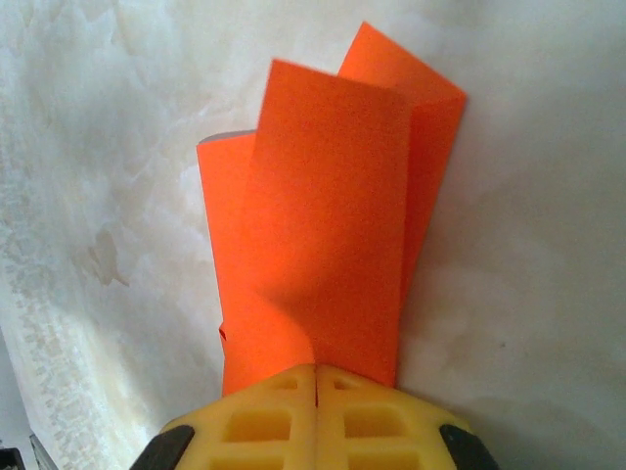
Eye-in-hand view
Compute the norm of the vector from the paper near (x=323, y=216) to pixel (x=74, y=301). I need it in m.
0.222 meters.
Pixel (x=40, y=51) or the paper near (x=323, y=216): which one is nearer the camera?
The paper near (x=323, y=216).
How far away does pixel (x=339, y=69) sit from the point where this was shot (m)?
0.071 meters.
